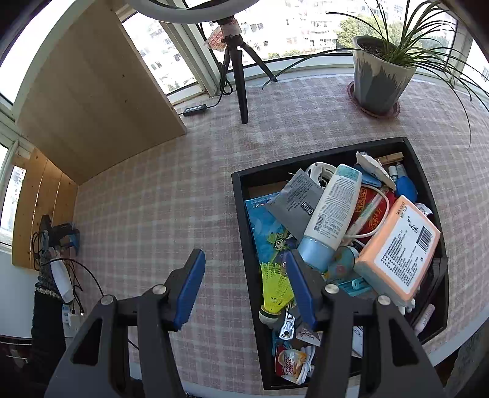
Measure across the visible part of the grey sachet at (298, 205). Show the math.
Real span ~ 7.3 cm
Opposite edges: (281, 224), (318, 185)
Span in the image = sqrt((318 - 281)**2 + (224 - 185)**2) = 54 px
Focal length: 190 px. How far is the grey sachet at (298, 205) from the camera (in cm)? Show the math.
Depth = focal length * real span / span in the image = 190 * 7.3 / 54 = 25.7 cm
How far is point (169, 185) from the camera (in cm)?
38.3
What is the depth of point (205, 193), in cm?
35.2
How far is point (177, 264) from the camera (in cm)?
32.5
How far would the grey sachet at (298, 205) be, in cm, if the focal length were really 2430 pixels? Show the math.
Depth = focal length * real span / span in the image = 2430 * 7.3 / 54 = 328.5 cm
